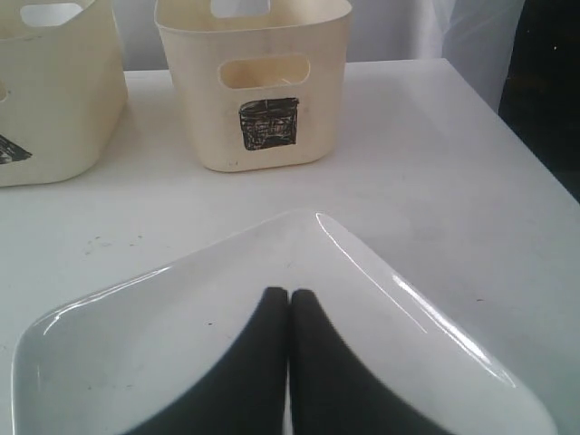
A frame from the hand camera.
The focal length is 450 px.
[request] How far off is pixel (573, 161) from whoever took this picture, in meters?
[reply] Around 1.059 m.
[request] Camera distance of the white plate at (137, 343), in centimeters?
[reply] Around 30.9 cm.
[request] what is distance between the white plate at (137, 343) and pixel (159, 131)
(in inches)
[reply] Around 12.6 in.
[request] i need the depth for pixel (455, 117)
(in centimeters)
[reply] Around 55.7 cm.
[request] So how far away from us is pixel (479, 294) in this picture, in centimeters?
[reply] Around 33.1 cm.
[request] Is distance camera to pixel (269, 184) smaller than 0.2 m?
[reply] Nope.
